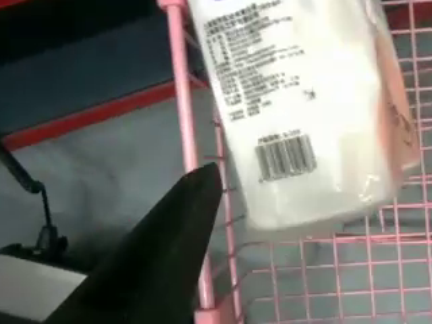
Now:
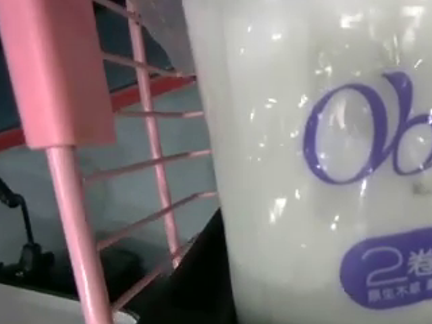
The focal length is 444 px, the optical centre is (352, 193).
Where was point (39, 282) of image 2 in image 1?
[55, 261]
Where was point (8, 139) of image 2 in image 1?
[34, 135]
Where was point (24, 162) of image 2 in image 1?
[43, 161]
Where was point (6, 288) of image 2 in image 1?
[24, 263]
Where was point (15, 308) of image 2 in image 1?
[32, 282]
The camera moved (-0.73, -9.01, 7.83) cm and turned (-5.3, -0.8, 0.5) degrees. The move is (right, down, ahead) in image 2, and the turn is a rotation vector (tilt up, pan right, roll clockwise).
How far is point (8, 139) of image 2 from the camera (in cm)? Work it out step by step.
Match in image 1: (34, 135)
Lens distortion: small
With the camera's turn undone = (34, 135) rotated by (5.3, 0.8, -0.5) degrees = (38, 96)
Shift in y = 96 − 139 = -43 px
Pixels from centre = 96 − 193 = -97 px
Depth = (focal length × move down − pixels from centre × move ahead) ÷ shift = (444 × (-9.01) − (-97) × 7.83) ÷ (-43) = (-4000.44 − (-759.51)) ÷ (-43) = -3240.93 ÷ (-43) = 75.4 cm
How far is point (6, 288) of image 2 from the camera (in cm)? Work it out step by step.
Match in image 1: (24, 263)
Lens distortion: small
With the camera's turn undone = (24, 263) rotated by (5.3, 0.8, -0.5) degrees = (37, 224)
Shift in y = 224 − 288 = -64 px
Pixels from centre = 224 − 193 = 31 px
Depth = (focal length × move down − pixels from centre × move ahead) ÷ shift = (444 × (-9.01) − 31 × 7.83) ÷ (-64) = (-4000.44 − 242.73) ÷ (-64) = -4243.17 ÷ (-64) = 66.3 cm
